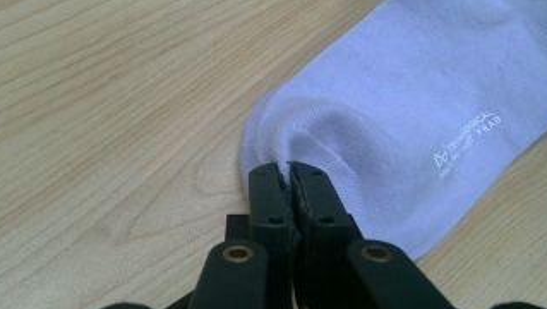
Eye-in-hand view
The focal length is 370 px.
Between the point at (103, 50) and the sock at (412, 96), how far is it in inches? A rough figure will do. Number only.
5
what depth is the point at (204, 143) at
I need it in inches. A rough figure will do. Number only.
6
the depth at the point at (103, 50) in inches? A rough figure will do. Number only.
6
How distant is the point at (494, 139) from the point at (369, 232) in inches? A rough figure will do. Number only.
3
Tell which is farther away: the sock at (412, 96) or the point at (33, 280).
sock at (412, 96)
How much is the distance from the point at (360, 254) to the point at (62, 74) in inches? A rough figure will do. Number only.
5
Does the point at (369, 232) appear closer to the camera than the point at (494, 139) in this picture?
Yes.
